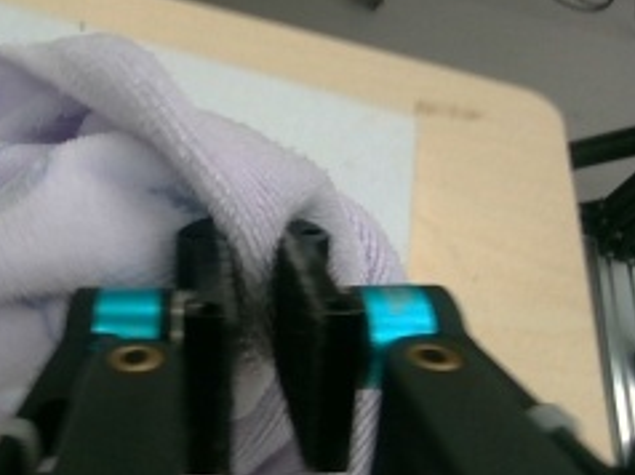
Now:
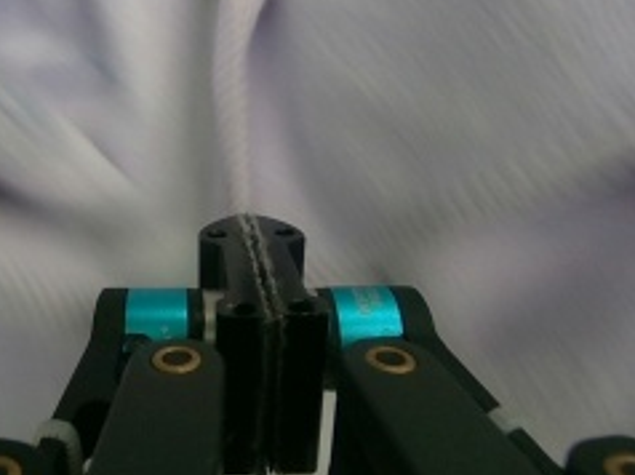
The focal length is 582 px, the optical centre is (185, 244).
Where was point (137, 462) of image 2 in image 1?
on the gripper
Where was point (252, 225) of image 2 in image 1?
moved
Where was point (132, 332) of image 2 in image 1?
on the gripper
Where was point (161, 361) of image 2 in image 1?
on the gripper
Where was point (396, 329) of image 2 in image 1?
on the gripper
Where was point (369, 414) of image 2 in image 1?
on the gripper
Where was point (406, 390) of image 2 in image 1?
on the gripper
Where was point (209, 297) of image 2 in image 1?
on the gripper
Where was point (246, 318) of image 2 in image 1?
on the gripper
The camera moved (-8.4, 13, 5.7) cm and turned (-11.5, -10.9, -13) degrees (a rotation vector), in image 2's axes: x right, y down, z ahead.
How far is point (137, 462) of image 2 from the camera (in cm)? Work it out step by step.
In image 1: it moves with the camera, so can't triangulate
Depth ≈ 5.6 cm
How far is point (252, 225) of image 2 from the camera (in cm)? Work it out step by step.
In image 1: it moved, so can't triangulate
Depth ≈ 11.2 cm
